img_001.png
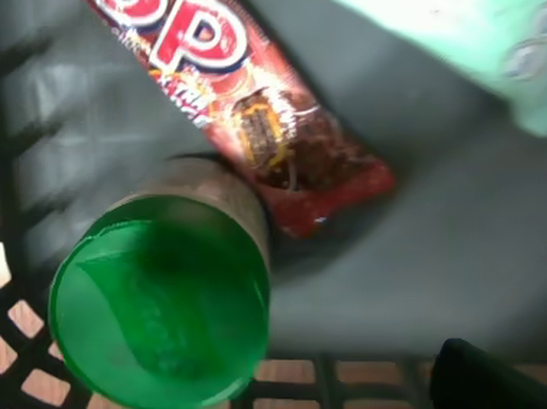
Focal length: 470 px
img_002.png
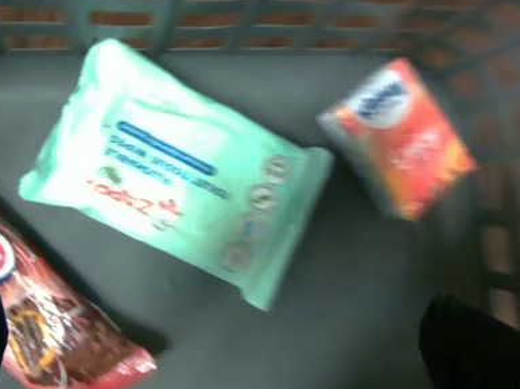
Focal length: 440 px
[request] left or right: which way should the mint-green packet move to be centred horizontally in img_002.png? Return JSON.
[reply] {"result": "right"}
